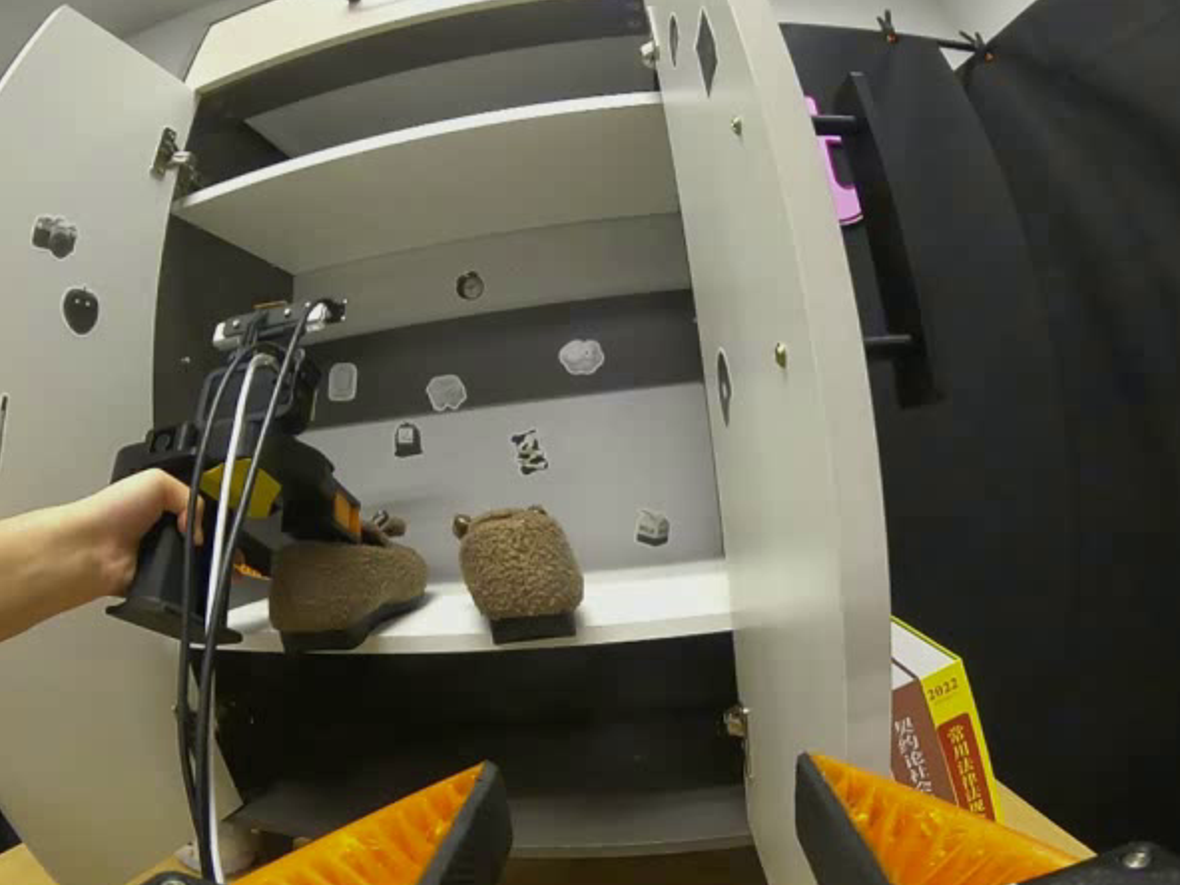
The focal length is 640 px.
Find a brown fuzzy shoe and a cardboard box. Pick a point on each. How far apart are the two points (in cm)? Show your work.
Brown fuzzy shoe: at (515, 555), depth ≈ 39.0 cm
Cardboard box: at (939, 744), depth ≈ 41.0 cm
Offset in the image plane ≈ 35.8 cm
Depth offset = 41.0 − 39.0 = 2.0 cm
Straight-line distance = √(offset in the image plane² + depth offset²) = √(35.8² + 2.0²) = 35.9 cm
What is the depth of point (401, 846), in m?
0.101
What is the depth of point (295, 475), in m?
0.380
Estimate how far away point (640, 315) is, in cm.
72.6
